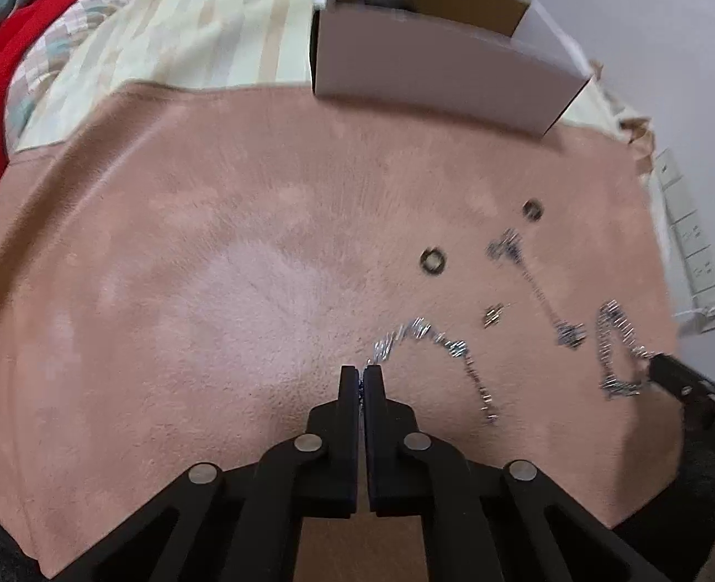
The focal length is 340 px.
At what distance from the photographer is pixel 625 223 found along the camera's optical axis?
0.213 meters

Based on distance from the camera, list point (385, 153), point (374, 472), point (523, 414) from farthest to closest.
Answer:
point (385, 153)
point (523, 414)
point (374, 472)

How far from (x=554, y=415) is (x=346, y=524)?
12.7cm

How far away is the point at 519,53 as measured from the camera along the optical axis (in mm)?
155

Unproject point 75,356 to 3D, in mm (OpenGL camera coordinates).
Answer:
(-154, -37, -135)

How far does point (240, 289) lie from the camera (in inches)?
6.29

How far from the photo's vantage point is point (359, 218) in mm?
179

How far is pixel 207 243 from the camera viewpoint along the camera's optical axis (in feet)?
0.538

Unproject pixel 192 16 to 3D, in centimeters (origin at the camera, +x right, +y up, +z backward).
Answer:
(-16.2, 26.7, -21.9)

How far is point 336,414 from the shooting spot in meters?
0.093

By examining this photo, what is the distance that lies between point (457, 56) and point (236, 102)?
148mm

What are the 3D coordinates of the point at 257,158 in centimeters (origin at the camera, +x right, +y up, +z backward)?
(-5.9, 7.8, -18.2)

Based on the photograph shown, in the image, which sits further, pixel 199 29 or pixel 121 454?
pixel 199 29

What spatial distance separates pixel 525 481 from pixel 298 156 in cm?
18.9

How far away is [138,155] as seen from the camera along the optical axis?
0.172 meters

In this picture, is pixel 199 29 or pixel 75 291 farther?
pixel 199 29

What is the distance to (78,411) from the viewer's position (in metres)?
0.127

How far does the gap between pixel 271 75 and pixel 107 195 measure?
0.141 m

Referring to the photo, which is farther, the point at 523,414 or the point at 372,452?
the point at 523,414

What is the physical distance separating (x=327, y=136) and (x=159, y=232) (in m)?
0.115

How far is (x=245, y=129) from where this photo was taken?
7.39 inches

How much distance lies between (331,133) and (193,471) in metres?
0.192

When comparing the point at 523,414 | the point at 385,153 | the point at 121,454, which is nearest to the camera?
the point at 121,454
